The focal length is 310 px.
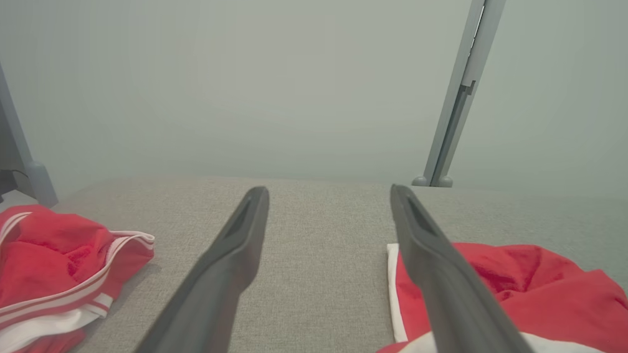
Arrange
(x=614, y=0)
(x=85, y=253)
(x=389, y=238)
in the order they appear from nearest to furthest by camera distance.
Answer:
(x=85, y=253) < (x=389, y=238) < (x=614, y=0)

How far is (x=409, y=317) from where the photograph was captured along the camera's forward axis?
0.860 feet

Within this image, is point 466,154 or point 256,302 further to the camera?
point 466,154

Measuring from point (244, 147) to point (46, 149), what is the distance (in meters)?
0.458

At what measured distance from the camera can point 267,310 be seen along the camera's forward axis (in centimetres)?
27.5

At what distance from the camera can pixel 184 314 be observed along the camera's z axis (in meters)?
0.062

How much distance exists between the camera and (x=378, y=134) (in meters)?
0.751

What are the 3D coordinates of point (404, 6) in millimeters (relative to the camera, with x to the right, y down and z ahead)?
(188, -354, 614)

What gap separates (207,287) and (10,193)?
1.310 m

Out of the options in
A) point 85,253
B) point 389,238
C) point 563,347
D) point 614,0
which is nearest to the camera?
point 563,347

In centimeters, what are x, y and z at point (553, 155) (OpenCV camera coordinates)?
(66.4, -5.9, 79.1)

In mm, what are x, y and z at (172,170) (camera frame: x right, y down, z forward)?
(-345, -16, 771)

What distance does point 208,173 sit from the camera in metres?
0.779

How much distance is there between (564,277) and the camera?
0.815ft

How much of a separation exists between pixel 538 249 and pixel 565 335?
0.101 metres

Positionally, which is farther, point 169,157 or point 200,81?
point 169,157

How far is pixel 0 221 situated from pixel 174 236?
14.7 centimetres

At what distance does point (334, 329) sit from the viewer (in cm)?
26.1

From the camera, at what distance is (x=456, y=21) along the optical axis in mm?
629

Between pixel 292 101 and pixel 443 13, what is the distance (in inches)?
14.82

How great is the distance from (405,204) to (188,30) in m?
0.671

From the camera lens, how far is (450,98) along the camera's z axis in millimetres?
715
